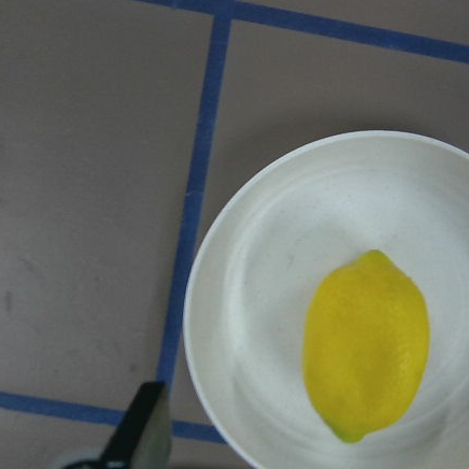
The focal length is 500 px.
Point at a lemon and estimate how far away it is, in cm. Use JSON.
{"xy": [366, 347], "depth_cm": 22.7}
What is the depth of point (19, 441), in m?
0.29
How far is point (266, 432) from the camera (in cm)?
27.7
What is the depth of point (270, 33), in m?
0.27
